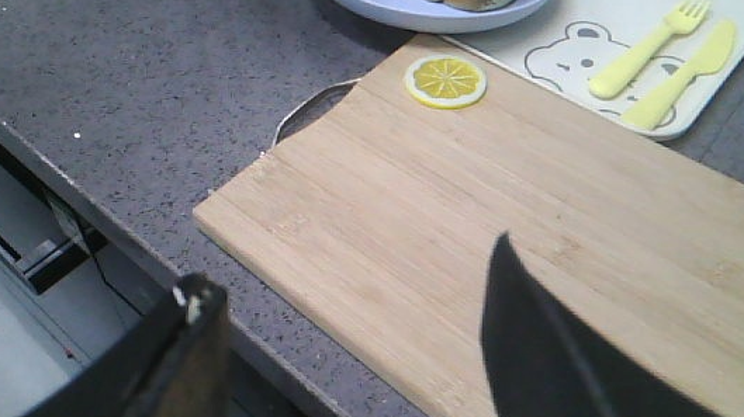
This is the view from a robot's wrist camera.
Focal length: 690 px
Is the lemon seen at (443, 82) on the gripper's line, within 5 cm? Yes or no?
No

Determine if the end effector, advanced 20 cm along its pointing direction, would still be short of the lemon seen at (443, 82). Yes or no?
Yes

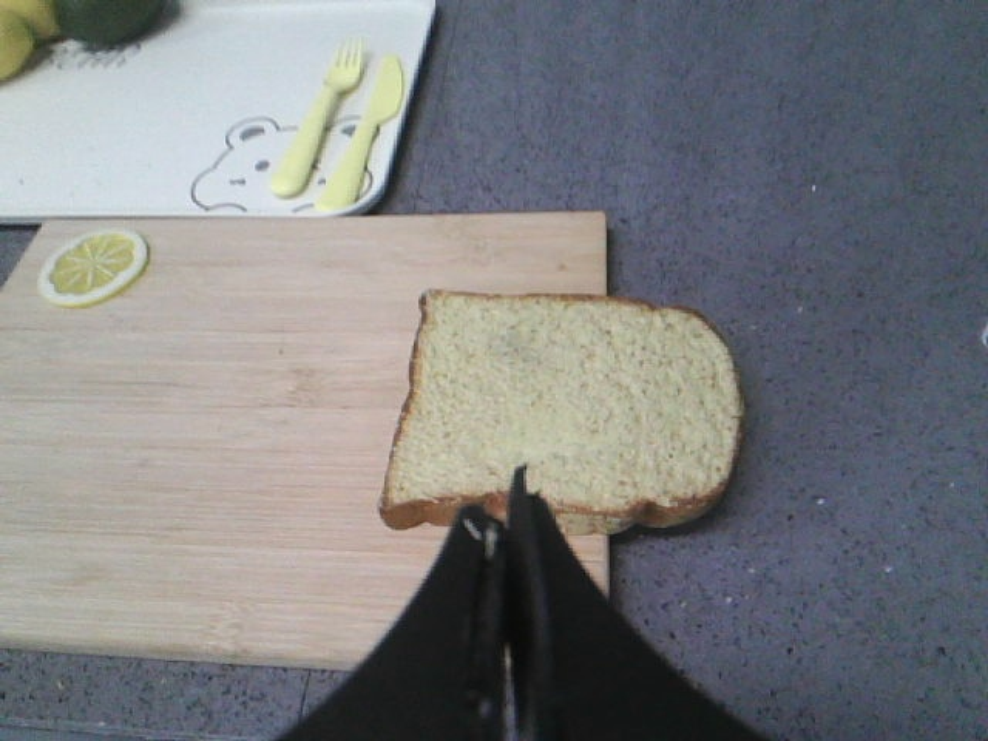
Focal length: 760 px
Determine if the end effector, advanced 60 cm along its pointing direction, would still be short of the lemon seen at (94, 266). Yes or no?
No

